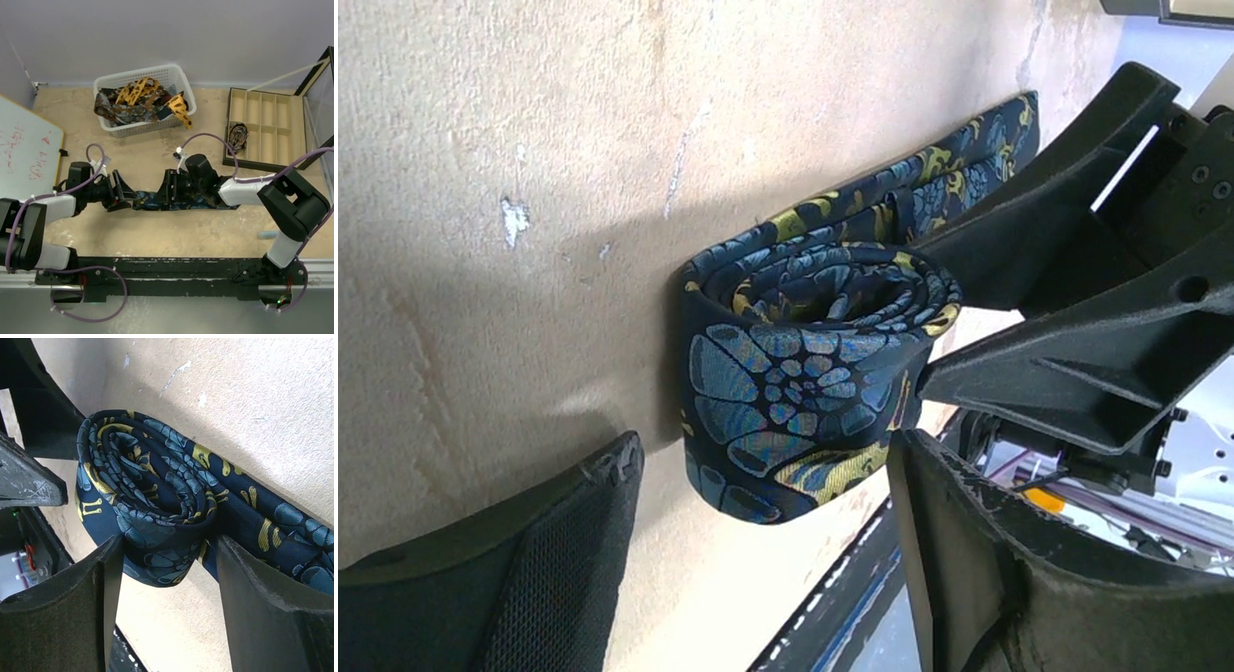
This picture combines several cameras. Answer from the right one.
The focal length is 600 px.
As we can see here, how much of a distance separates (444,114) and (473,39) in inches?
0.51

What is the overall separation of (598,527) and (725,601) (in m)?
0.138

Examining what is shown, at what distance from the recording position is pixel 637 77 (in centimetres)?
12.6

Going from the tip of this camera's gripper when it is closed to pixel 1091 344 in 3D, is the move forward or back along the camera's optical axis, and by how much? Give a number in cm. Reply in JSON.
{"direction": "forward", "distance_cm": 3.3}

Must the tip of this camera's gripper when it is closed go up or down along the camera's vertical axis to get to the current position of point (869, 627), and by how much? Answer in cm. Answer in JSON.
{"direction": "down", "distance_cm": 17.2}

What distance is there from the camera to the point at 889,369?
145mm

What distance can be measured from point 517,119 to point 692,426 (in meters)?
0.078

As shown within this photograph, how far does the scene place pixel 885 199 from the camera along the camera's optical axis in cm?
22.4

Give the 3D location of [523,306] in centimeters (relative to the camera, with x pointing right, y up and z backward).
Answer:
(-5.1, 0.6, -12.0)

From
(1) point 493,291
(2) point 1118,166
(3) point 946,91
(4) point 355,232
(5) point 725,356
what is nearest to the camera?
(4) point 355,232

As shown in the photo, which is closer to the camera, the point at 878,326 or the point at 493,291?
the point at 493,291

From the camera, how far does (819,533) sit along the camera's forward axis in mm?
296

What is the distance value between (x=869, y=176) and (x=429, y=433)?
0.160 meters

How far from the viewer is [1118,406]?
0.655 feet

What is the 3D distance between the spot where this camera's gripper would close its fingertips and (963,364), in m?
0.064

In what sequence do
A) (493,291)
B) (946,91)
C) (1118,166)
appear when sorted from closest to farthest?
(493,291) < (1118,166) < (946,91)

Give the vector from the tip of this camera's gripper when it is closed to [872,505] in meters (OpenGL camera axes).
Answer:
(0.054, -0.076, -0.212)

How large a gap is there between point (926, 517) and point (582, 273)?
0.088m

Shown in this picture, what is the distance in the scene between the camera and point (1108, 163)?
20.6 centimetres

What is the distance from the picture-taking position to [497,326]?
0.117 m

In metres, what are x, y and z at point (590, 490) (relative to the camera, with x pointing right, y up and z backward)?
(-0.035, -0.028, -0.110)

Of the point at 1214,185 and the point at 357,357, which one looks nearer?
the point at 357,357

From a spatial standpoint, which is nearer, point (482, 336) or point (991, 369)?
point (482, 336)

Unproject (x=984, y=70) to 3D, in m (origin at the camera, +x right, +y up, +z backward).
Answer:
(0.100, 0.133, -0.298)

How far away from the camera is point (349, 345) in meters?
0.096

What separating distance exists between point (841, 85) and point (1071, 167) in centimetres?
8.6

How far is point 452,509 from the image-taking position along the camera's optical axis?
12.0 centimetres
